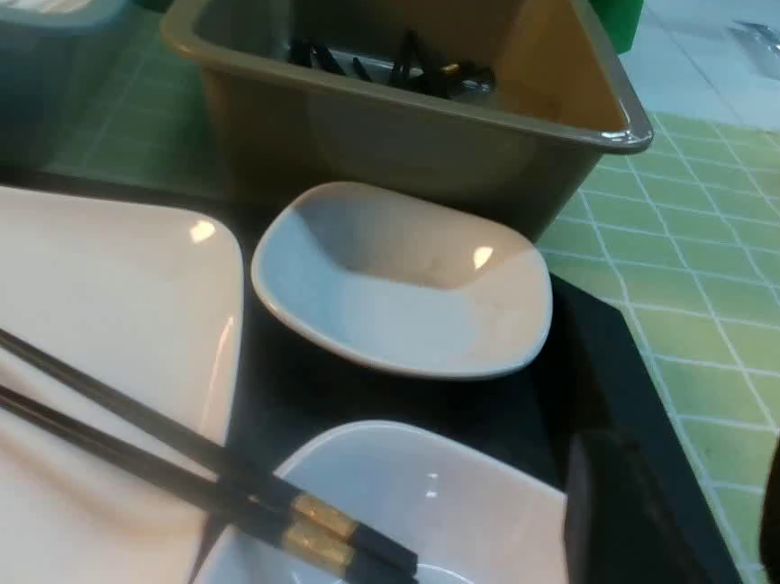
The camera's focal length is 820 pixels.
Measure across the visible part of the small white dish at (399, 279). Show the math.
Physical span ~ 12.4 cm
Opposite edges: (260, 243), (548, 328)
Span in the image = sqrt((548 - 260)**2 + (328 - 243)**2) = 300 px
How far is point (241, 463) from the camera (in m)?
0.263
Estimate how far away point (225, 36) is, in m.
0.418
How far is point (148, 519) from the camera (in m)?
0.257
